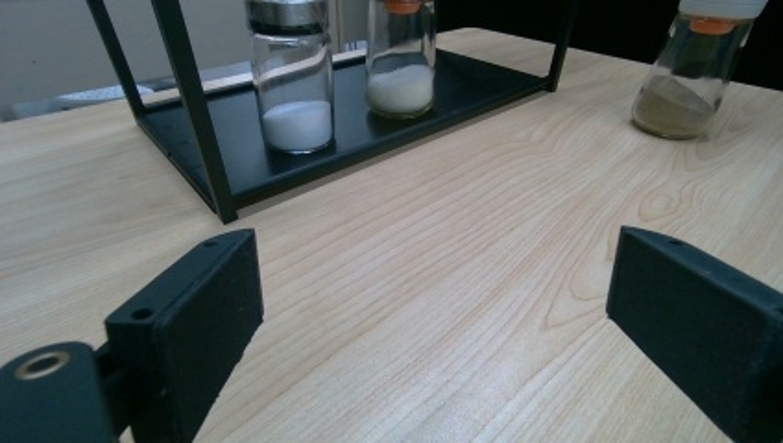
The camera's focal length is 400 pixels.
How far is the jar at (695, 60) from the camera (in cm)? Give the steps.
Physical size ≈ 5.8 cm
Opposite edges: (665, 47), (729, 76)
Size in pixels = √((729 - 665)² + (76 - 47)²) = 70 px
Depth = focal length × physical size / size in pixels = 400 × 5.8 / 70 = 33.1 cm
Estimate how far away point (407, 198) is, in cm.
29.0
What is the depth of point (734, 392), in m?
0.066
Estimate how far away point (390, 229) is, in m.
0.260
